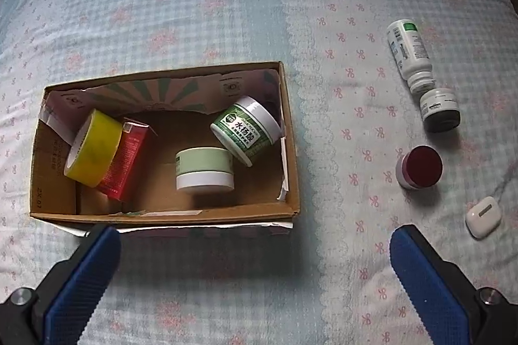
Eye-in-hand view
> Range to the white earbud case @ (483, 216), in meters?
Measured from the camera, the white earbud case @ (483, 216) is 0.333 m away.
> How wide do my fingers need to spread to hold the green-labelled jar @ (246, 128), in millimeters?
Measured across, the green-labelled jar @ (246, 128) comes to 61 mm.
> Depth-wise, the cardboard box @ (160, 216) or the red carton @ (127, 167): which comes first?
Comparing the cardboard box @ (160, 216) with the red carton @ (127, 167), the nearer to the camera is the cardboard box.
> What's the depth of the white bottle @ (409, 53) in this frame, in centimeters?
From the lens, the white bottle @ (409, 53) is about 38.9 cm away.
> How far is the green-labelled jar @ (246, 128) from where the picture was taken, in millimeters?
Relative to the camera, the green-labelled jar @ (246, 128) sits at a depth of 347 mm.
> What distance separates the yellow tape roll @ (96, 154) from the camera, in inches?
The camera sees the yellow tape roll @ (96, 154) at a depth of 13.4 in.
